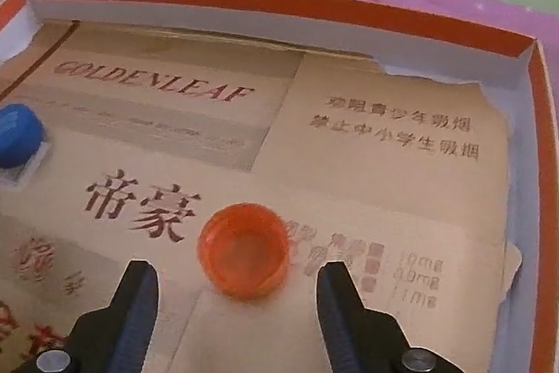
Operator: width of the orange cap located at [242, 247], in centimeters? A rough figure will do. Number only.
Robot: 3
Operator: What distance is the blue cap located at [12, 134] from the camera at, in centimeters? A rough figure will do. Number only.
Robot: 19
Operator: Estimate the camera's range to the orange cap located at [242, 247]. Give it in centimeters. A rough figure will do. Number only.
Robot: 15
